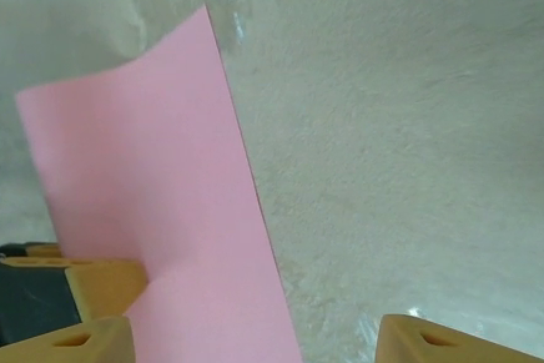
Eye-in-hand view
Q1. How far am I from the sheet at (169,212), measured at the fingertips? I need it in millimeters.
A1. ~152 millimeters

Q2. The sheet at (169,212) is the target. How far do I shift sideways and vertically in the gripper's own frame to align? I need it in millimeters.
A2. 43 millimeters left, 58 millimeters down

